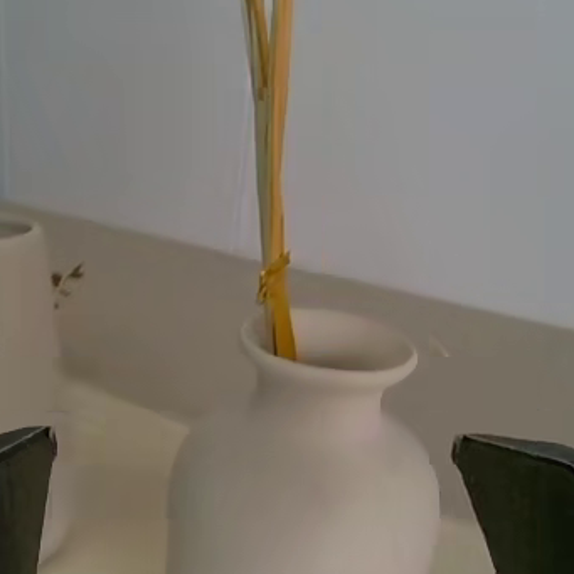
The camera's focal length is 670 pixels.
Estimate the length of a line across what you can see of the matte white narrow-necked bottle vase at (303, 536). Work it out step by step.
Actual size ≈ 7.7 cm
Opposite edges: (169, 530), (437, 543)
Size in the image = √((437 − 169)² + (543 − 530)²) = 268 px
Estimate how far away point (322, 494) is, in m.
0.17
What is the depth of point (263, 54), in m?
0.15
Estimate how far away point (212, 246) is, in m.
0.86
